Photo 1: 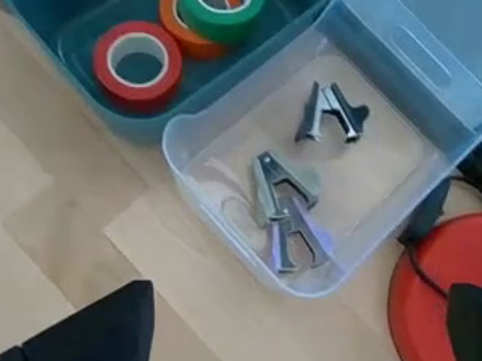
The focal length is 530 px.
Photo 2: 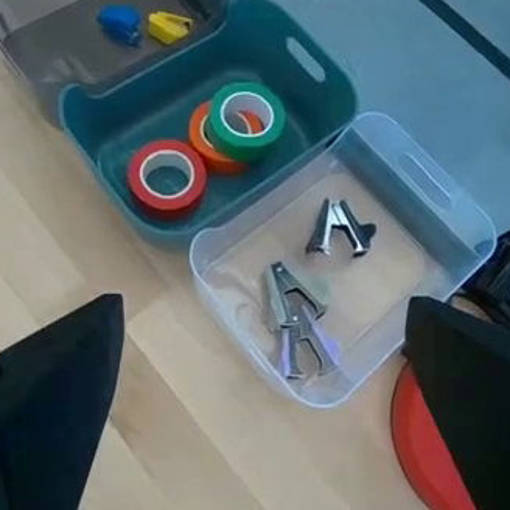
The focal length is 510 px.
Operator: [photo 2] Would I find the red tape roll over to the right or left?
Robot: Left
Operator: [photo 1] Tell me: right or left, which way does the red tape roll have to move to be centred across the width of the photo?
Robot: Right
